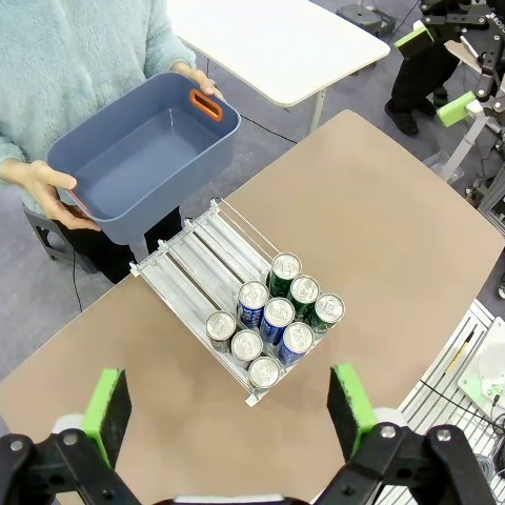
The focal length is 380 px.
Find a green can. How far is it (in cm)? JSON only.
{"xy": [327, 312], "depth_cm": 61.5}
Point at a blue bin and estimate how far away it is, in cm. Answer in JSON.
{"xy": [159, 142], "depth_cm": 65.7}
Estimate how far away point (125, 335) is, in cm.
74.0
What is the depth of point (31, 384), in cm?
68.9
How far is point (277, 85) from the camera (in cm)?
105.6
